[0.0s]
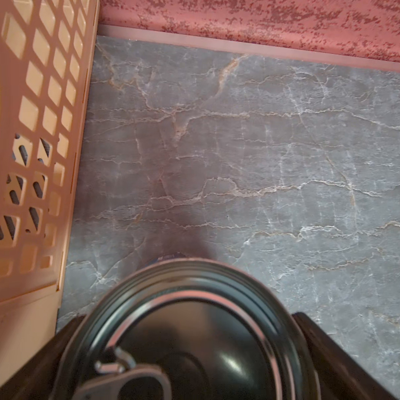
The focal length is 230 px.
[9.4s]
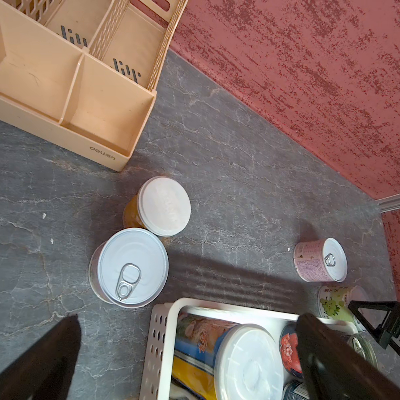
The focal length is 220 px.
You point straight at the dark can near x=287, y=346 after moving 6.3 inches to the right and 10.8 inches down.
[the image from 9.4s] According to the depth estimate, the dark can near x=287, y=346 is 14.2 inches from the camera.
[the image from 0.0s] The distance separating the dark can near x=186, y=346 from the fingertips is 0.7 inches.
